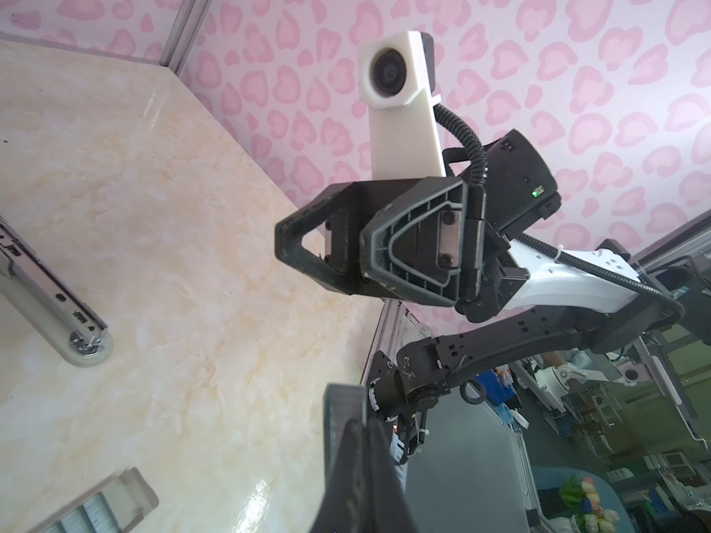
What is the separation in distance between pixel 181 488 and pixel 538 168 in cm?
40.3

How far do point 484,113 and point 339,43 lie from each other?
0.327 meters

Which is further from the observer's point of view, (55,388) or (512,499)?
(512,499)

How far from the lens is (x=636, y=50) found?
1.630 ft

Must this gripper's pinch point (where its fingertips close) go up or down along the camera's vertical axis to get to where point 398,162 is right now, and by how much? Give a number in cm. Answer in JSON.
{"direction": "up", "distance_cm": 11.0}

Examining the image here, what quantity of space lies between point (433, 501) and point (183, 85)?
3.193 feet

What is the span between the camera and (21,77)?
406 mm

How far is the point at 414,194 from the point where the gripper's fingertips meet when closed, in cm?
10.0

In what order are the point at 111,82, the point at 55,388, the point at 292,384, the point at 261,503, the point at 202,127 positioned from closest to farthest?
the point at 55,388 → the point at 261,503 → the point at 292,384 → the point at 111,82 → the point at 202,127

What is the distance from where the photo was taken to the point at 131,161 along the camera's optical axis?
0.456 metres

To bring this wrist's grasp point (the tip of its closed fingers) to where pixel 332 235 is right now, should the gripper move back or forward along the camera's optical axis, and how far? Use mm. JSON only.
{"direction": "forward", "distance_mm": 91}

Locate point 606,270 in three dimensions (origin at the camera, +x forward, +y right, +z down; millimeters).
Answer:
(321, 276, 4)

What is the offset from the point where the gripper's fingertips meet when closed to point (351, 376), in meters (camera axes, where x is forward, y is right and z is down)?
(0.434, -0.008, 0.132)

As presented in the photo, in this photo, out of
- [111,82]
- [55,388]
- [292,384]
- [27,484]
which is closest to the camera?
[27,484]

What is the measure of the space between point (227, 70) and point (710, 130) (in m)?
0.954

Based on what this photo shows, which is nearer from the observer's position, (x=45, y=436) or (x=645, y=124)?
(x=45, y=436)

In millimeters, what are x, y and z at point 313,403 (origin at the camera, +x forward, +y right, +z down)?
(442, -62, 189)

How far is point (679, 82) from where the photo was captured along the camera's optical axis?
0.496m

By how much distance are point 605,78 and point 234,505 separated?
2.677ft

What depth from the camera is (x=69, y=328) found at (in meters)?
0.291

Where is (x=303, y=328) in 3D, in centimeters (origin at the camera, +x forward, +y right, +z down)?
(51.1, -8.7, 9.9)

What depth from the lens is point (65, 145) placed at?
0.396 meters

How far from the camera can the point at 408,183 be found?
6.97 inches

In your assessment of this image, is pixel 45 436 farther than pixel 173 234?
No

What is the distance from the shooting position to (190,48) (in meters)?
0.683

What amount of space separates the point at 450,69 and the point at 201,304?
596mm

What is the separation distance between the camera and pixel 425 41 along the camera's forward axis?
163mm
